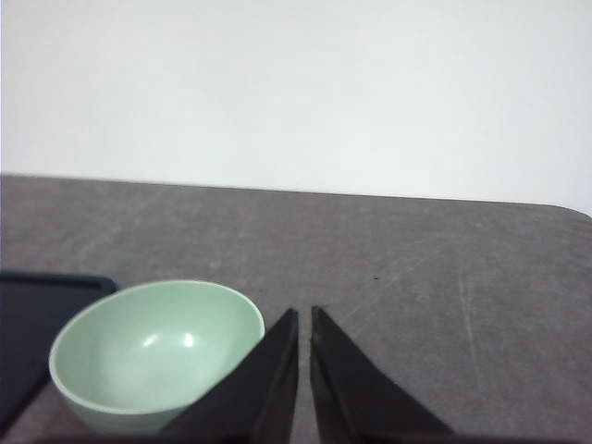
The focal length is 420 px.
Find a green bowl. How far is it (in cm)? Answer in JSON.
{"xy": [141, 353], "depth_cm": 34.4}
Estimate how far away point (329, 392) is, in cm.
8.6
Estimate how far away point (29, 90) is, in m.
0.69
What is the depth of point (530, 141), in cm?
70.1
